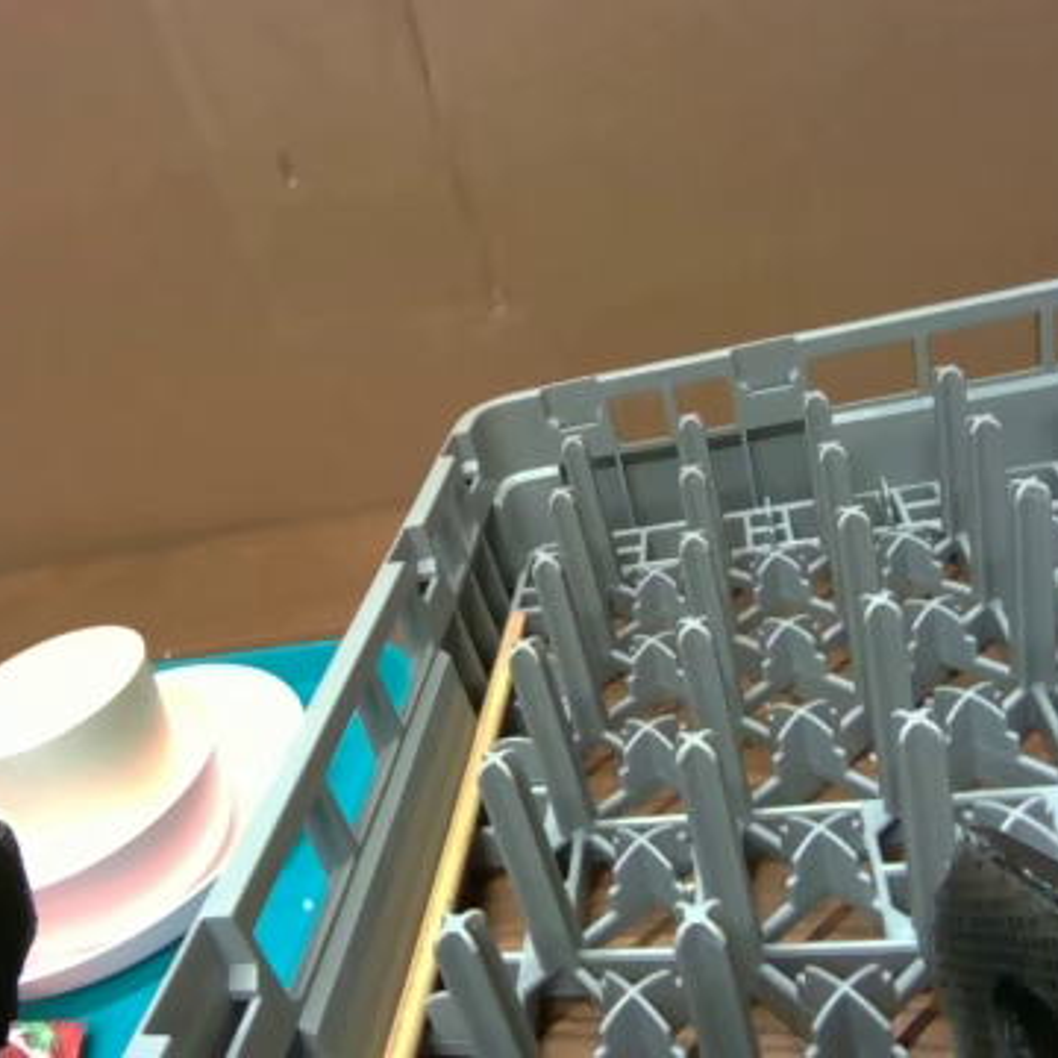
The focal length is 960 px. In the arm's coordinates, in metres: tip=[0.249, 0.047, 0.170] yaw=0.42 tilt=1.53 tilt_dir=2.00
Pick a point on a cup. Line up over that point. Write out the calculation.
Cup: pixel (66, 721)
Spot straight below the gripper: below the picture
Offset right in the picture ≈ -0.177 m
Offset up in the picture ≈ 0.196 m
Picture right, in the arm's axes = (cos(yaw), sin(yaw)) = (cos(0.42), sin(0.42)) = (0.913, 0.408)
Picture up, in the arm's axes = (-sin(yaw), cos(yaw)) = (-0.408, 0.913)
Move = offset right · picture right + offset up · picture up = -0.177 · (0.913, 0.408) + 0.196 · (-0.408, 0.913) = (-0.242, 0.107) m
New position = tip + move = (0.249, 0.047) + (-0.242, 0.107) = (0.007, 0.154) m
Length of the move = √((-0.242)² + 0.107²) = 0.265 m
Lined up before moving (within 0.02 m)? 0.265 ≥ 0.02, so no
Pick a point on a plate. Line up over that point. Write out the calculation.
Plate: pixel (210, 809)
Spot straight below the gripper: below the picture
Offset right in the picture ≈ -0.151 m
Offset up in the picture ≈ 0.208 m
Picture right, in the arm's axes = (cos(yaw), sin(yaw)) = (cos(0.42), sin(0.42)) = (0.913, 0.408)
Picture up, in the arm's axes = (-sin(yaw), cos(yaw)) = (-0.408, 0.913)
Move = offset right · picture right + offset up · picture up = -0.151 · (0.913, 0.408) + 0.208 · (-0.408, 0.913) = (-0.223, 0.128) m
New position = tip + move = (0.249, 0.047) + (-0.223, 0.128) = (0.026, 0.175) m
Length of the move = √((-0.223)² + 0.128²) = 0.257 m
Lined up before moving (within 0.02 m)? 0.257 ≥ 0.02, so no
